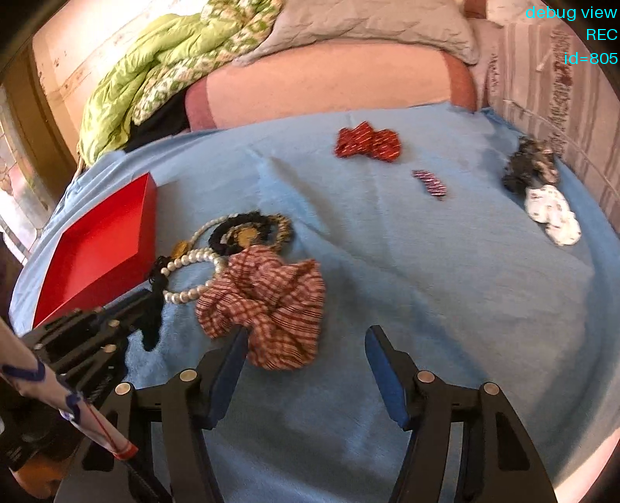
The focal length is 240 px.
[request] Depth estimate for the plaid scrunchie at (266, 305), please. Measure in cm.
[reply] 14.6 cm
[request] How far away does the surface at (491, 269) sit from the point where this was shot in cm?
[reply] 15.8 cm
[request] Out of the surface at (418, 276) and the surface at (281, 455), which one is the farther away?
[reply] the surface at (418, 276)
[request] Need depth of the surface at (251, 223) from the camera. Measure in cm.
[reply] 22.4 cm
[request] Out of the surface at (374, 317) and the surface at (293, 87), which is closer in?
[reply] the surface at (374, 317)
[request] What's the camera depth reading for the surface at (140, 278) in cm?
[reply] 21.0 cm
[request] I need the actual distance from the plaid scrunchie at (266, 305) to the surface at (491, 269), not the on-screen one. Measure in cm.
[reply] 18.5 cm
